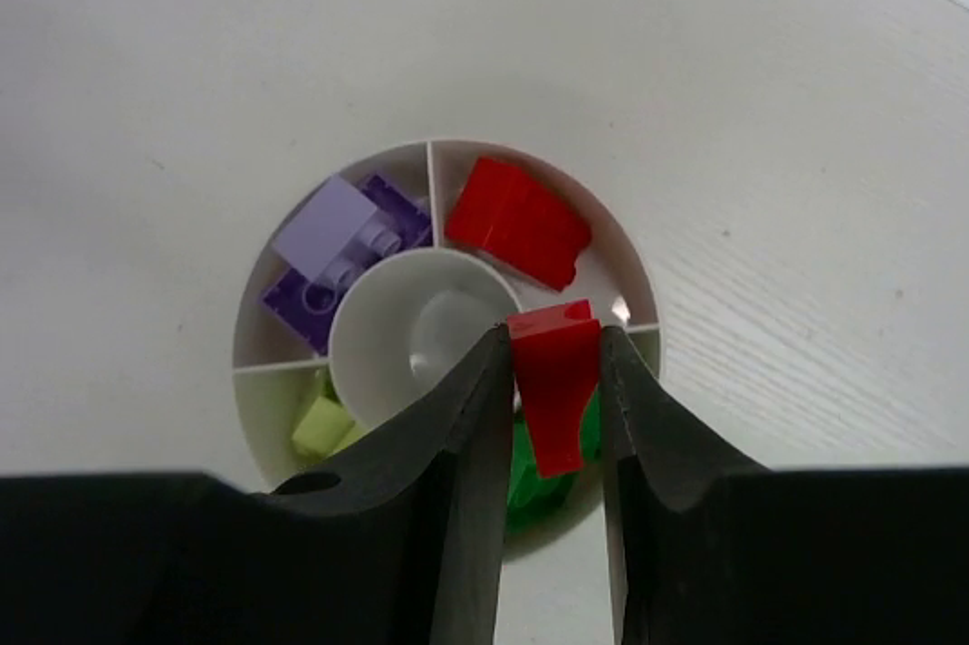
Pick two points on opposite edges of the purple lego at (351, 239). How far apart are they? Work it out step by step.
True size ≈ 6.2 cm
Endpoints: (279, 316), (399, 190)
Apparent size = √((399 − 279)² + (316 − 190)²) = 174 px
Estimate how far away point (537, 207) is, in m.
0.260
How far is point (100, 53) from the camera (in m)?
0.359
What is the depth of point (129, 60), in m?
0.359
